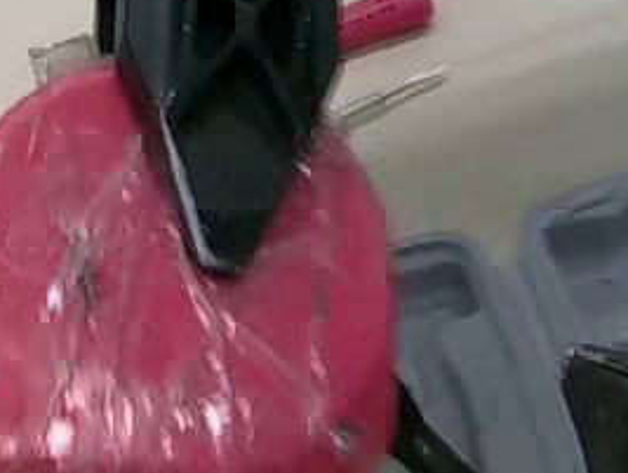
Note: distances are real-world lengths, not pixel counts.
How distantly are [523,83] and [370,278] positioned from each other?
0.797 feet

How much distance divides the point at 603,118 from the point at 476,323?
0.10 meters

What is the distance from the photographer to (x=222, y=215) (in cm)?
10.2

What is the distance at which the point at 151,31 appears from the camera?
0.11 metres

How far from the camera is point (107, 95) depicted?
10.8 cm

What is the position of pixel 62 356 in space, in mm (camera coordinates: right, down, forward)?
(-27, 13, 96)

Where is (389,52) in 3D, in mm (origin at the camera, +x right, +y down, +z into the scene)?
(28, -71, 371)

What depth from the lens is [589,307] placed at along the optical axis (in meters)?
0.25

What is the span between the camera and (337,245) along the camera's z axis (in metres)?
0.11

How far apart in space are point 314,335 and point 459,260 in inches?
6.70

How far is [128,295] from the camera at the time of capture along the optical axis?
100mm

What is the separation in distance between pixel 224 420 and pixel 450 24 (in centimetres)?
29.6

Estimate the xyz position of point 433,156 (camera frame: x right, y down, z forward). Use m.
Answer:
(0.040, -0.027, 0.324)

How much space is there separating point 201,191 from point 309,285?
0.054 ft

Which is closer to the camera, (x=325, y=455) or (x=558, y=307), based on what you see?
(x=325, y=455)

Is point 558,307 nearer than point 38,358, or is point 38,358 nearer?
point 38,358

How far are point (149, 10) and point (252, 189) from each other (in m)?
0.02

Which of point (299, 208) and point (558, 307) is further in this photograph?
point (558, 307)

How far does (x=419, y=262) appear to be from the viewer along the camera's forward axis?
272mm

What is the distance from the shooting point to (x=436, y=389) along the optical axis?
24.9cm

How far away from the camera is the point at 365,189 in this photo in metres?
0.11
